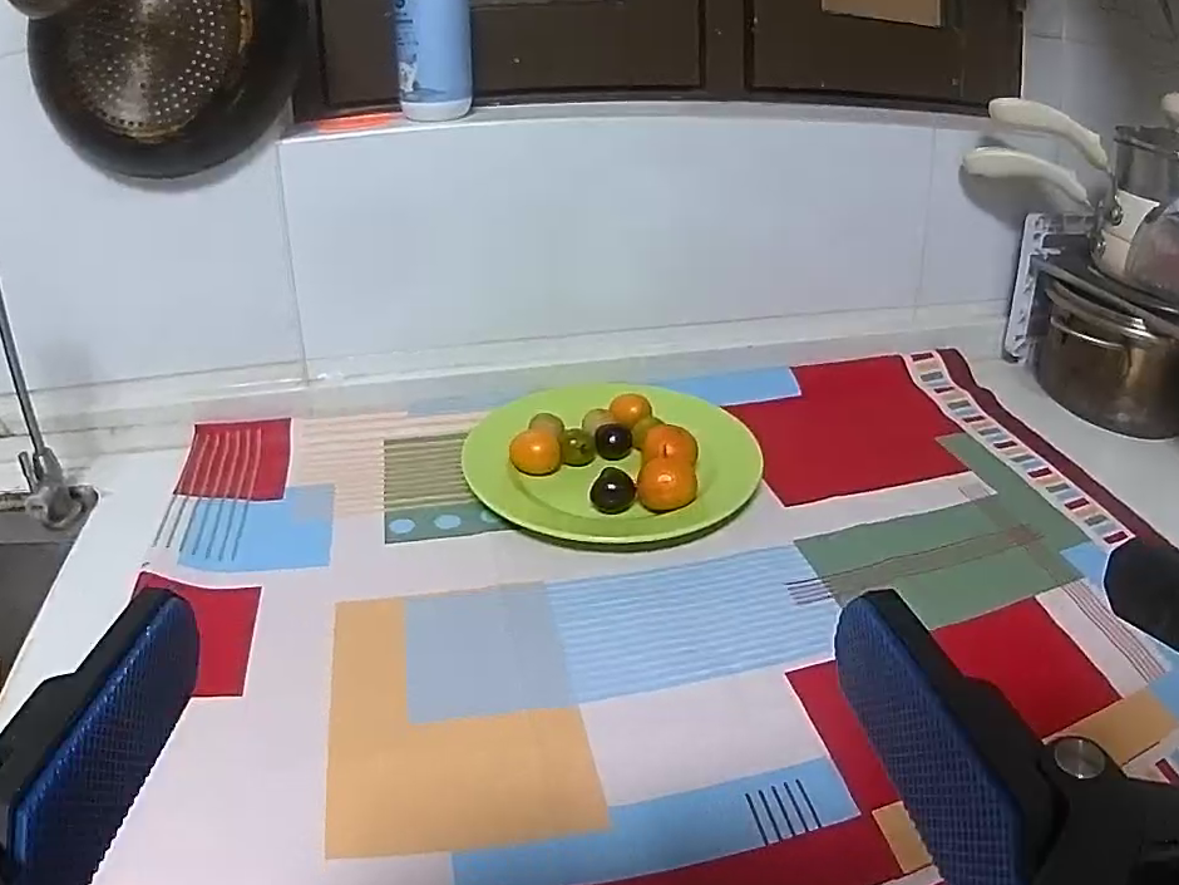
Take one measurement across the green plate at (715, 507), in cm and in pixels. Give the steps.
Physical span ≈ 21.7 cm
Edges: (462, 454), (762, 477)
Span in the image = √((762 − 462)² + (477 − 454)²) = 301 px
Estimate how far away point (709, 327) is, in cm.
67.2
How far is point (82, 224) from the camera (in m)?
0.549
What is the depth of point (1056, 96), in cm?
63.5
